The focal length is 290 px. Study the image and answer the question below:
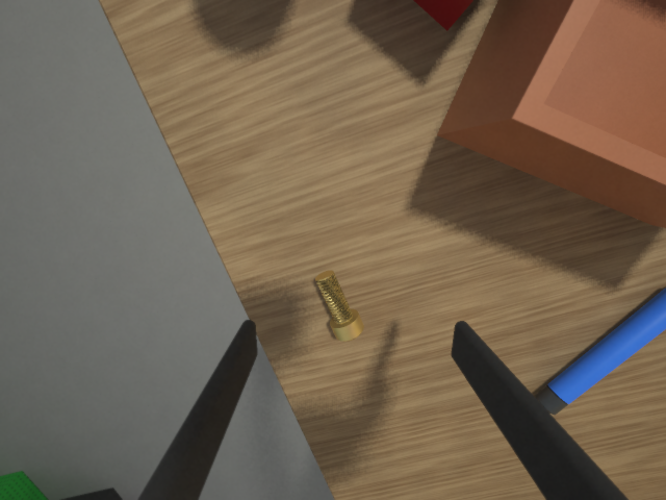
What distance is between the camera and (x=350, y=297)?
0.178 metres

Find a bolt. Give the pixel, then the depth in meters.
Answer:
(339,308), 0.165 meters

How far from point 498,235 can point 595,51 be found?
93mm

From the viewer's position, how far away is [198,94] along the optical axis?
0.476 feet

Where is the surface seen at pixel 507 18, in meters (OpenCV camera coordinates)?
(0.069, -0.091, 0.113)

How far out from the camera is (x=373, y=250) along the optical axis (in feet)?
0.552

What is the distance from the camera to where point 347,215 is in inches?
6.38

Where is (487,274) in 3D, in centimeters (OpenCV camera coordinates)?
(9.2, 1.5, 17.1)

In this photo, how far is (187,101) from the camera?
14.6 cm

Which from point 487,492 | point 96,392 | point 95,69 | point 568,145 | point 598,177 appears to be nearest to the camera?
point 568,145

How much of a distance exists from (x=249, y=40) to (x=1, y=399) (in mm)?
1748

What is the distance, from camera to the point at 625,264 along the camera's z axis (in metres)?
0.167

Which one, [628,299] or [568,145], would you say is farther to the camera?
[628,299]

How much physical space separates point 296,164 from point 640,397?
0.906 feet

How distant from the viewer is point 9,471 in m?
1.254

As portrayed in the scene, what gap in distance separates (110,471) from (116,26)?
5.755ft

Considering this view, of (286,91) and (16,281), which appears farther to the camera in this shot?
(16,281)

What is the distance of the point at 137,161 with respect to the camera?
838 mm

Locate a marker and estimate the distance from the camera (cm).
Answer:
[606,355], 17.3 cm
